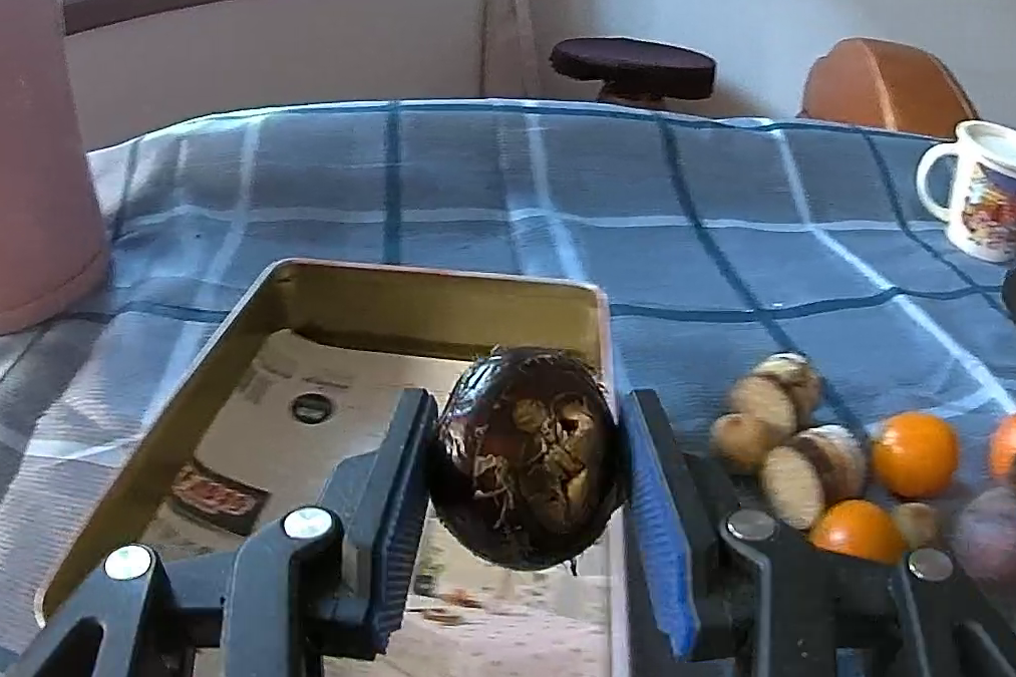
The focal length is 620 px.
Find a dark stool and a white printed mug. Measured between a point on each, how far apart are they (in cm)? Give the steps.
Dark stool: at (633, 68), depth ≈ 204.5 cm
White printed mug: at (984, 189), depth ≈ 39.3 cm
Difference across the image ≈ 56.9 cm
Depth difference = 204.5 − 39.3 = 165.2 cm
Straight-line distance = √(difference across the image² + depth difference²) = √(56.9² + 165.2²) = 174.7 cm
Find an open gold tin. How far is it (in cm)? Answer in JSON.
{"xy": [337, 319], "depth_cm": 28.1}
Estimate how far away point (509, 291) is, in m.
0.26
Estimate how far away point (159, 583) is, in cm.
6.3
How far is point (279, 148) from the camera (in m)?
0.41
